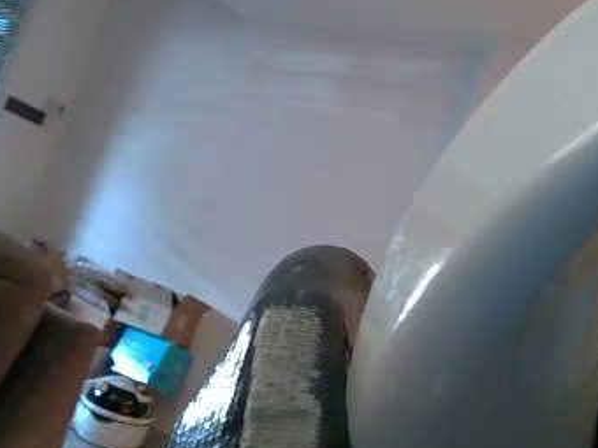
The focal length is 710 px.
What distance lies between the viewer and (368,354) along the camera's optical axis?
0.06 metres

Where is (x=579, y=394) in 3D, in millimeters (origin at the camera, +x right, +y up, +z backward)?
(22, -14, -55)

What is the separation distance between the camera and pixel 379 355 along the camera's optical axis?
0.06 m

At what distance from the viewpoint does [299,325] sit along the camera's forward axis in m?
0.07

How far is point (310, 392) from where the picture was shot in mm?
62

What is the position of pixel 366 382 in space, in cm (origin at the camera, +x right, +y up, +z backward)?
(0.6, -1.3, -5.8)

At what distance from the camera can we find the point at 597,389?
0.187ft

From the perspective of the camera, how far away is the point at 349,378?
0.06 metres

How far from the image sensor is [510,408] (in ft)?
0.18

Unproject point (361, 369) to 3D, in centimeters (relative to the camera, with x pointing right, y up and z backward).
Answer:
(0.5, -1.2, -5.9)

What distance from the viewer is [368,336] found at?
0.194 feet

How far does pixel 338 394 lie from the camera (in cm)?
6.3
